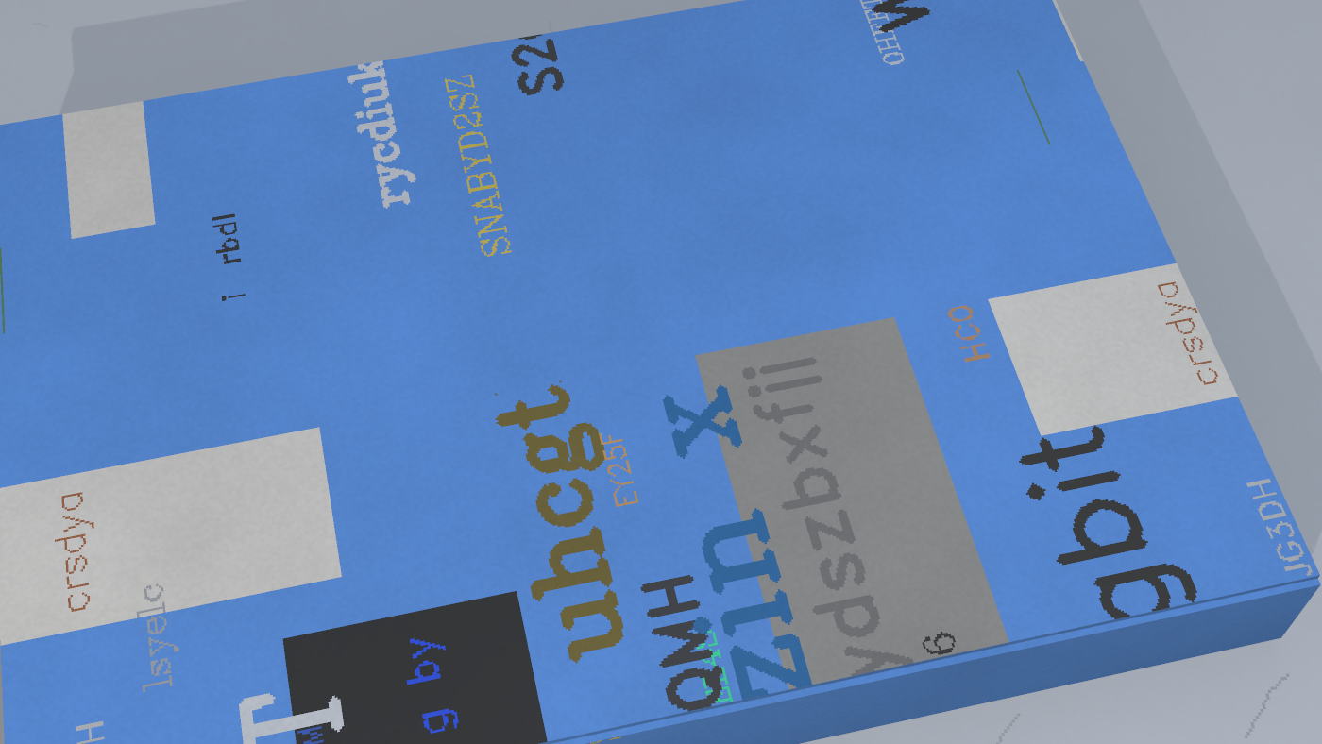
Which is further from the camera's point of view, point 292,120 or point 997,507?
point 292,120

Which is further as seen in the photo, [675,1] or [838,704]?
[675,1]

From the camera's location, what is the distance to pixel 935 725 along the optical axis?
0.852 ft

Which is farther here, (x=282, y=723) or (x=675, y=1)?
(x=675, y=1)

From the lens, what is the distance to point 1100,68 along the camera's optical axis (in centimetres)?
32.5

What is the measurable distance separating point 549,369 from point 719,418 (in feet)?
0.086

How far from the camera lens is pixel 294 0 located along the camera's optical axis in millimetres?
332

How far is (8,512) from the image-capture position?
25.5 cm

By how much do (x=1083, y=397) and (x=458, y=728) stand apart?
10.2cm

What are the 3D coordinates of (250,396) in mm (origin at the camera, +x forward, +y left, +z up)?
(265, 60, -4)

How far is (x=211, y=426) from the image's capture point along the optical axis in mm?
262

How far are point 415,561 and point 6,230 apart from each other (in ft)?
0.289

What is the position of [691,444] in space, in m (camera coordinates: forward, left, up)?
(0.261, -0.004, -0.010)

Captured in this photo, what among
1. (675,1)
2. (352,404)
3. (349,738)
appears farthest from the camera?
(675,1)

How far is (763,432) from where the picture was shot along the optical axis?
262mm

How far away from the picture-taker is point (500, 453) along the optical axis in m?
0.260

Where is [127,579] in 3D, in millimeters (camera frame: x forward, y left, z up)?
(250, 74, -29)

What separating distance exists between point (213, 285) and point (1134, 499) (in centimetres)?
14.0

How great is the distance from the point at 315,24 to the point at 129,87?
0.115 feet

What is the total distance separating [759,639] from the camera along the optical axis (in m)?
0.245

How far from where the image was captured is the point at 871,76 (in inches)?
11.72

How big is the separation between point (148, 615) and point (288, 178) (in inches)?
2.98

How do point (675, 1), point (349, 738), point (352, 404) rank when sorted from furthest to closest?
point (675, 1), point (352, 404), point (349, 738)
